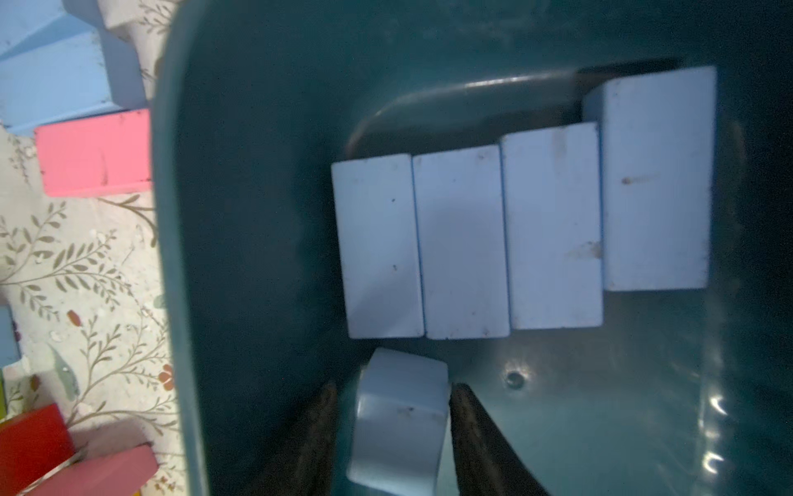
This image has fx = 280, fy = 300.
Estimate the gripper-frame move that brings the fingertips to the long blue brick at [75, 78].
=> Left 13.4 centimeters; up 9.4 centimeters; forward 6.8 centimeters.
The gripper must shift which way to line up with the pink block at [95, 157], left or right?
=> Left.
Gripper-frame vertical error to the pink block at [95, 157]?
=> Up 6.6 centimeters.
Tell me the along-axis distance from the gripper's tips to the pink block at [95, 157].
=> 5.6 centimeters.
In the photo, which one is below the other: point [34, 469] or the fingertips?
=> Point [34, 469].
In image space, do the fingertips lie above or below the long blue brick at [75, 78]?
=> Below.
